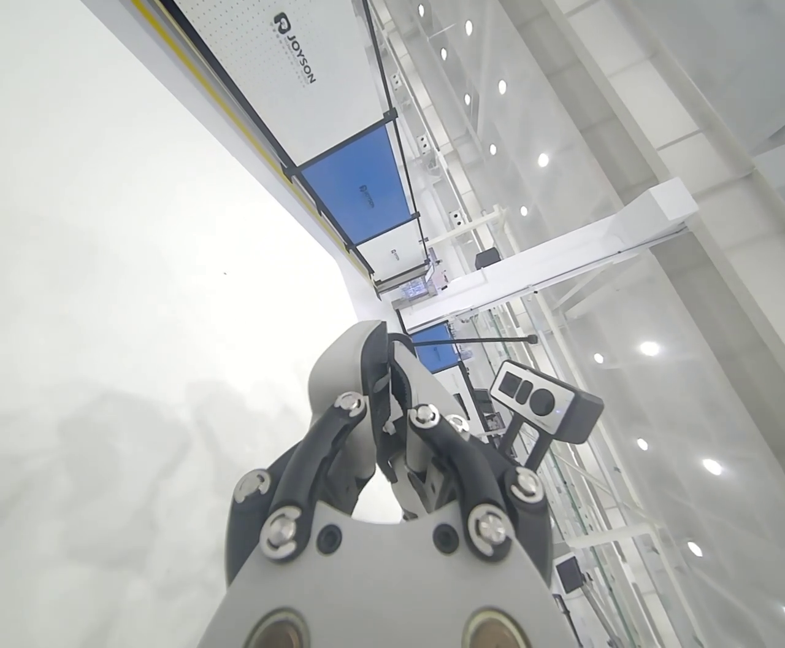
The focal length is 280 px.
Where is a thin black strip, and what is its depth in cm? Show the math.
Location: (390, 115)
Opposite edges: (292, 174), (396, 112)
Size in the image = √((396 - 292)² + (174 - 112)²) = 121 px
Real size ≈ 82.6 cm
Distance from the camera = focal length × real size / size in the image = 280 × 82.6 / 121 = 191.1 cm
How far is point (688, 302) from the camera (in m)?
2.42
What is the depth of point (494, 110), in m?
3.94
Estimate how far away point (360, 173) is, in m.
2.13
